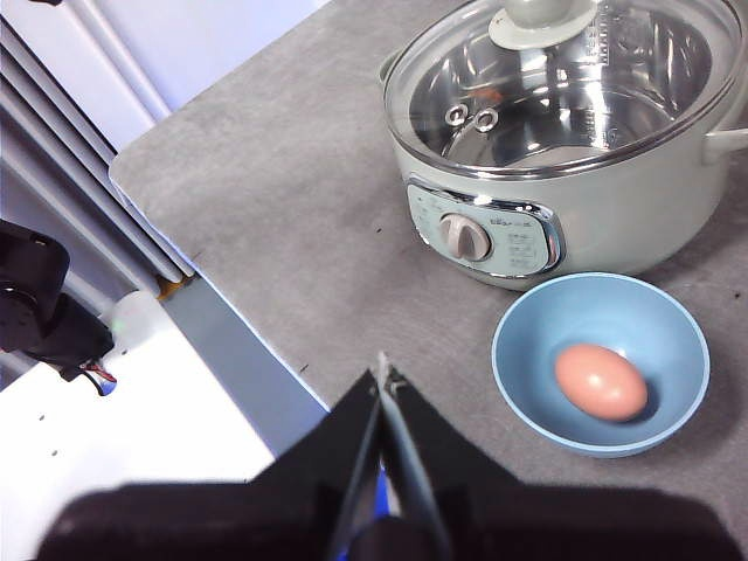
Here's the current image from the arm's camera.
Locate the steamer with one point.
491,187
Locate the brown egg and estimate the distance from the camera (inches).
598,381, 12.9 inches
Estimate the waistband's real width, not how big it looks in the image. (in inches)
No waistband in view, so I can't say.
